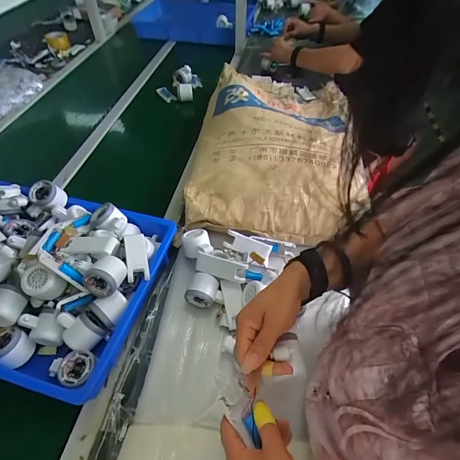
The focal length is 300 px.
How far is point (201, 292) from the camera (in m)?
0.58
